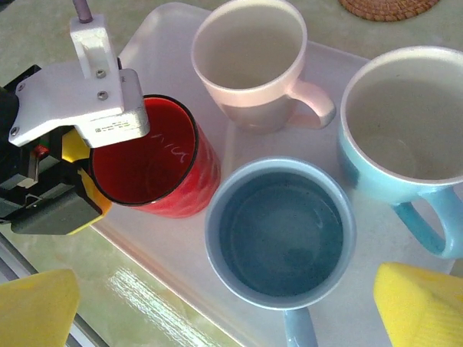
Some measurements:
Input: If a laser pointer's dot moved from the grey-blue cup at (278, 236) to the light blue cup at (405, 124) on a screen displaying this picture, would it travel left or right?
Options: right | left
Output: right
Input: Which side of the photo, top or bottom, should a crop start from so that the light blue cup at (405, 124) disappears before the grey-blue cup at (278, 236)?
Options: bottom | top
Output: top
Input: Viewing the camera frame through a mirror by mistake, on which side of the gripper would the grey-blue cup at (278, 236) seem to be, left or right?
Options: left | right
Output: left
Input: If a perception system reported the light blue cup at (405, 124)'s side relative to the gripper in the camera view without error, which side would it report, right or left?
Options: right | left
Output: right
